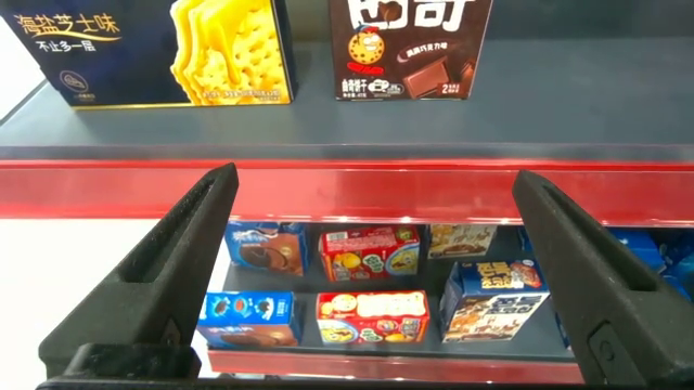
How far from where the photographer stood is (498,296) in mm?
386

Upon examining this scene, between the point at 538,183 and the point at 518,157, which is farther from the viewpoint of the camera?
the point at 518,157

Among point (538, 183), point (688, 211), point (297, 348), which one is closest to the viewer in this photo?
point (538, 183)

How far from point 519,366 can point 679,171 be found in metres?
0.362

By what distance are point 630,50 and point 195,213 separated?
12.75 inches

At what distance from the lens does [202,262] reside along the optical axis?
96 mm

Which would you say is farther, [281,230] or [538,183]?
[281,230]

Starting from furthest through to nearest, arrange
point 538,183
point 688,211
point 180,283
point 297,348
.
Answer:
point 297,348, point 688,211, point 538,183, point 180,283

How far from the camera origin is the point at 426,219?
20.9 cm

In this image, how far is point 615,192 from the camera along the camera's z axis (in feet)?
0.633

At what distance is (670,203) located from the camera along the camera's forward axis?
19.3 cm

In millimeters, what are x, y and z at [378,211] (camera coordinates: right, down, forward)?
(19, 7, 209)

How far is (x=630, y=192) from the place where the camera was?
192 millimetres

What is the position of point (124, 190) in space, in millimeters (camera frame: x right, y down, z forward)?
(-133, -6, 212)

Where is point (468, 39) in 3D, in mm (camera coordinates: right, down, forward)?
(69, -91, 199)

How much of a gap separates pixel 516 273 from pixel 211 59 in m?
0.366

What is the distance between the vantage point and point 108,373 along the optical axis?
0.198ft

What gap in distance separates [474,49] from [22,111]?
293 millimetres

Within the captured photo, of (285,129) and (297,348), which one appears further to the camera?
(297,348)

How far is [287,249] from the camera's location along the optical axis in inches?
20.47

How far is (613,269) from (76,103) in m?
0.293

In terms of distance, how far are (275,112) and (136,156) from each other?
8.8 centimetres

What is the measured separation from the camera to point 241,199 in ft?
0.686
